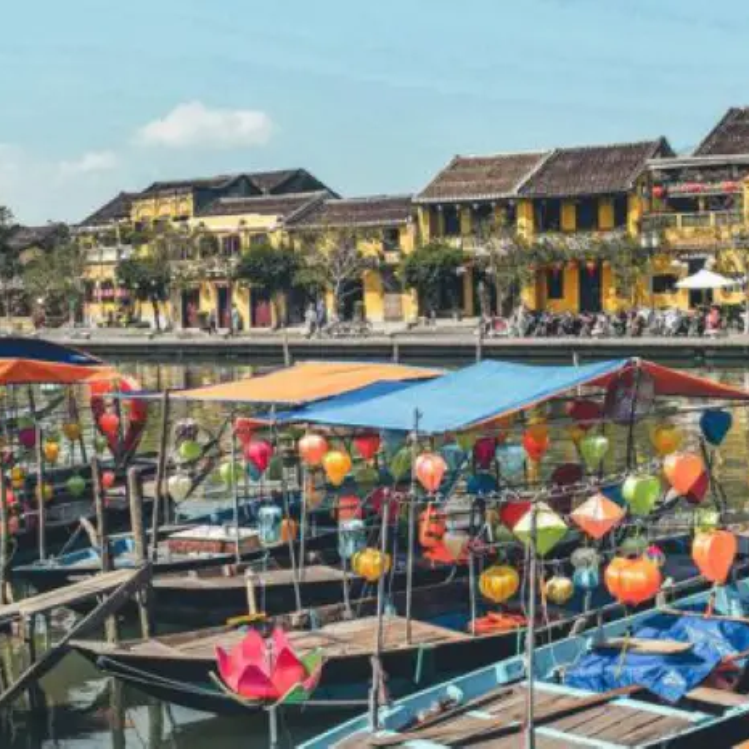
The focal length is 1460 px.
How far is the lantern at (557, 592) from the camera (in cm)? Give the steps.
Opposite edges: (541, 589), (574, 589)
True size ≈ 31.0 cm
Apparent size = 574 − 541 = 33 px
Depth = focal length × true size / apparent size = 1460 × 31.0 / 33 = 1371.5 cm
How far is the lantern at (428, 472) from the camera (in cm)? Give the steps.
Opposite edges: (430, 451), (430, 492)
True size ≈ 39.3 cm
Apparent size = 492 − 451 = 41 px
Depth = focal length × true size / apparent size = 1460 × 39.3 / 41 = 1399.5 cm
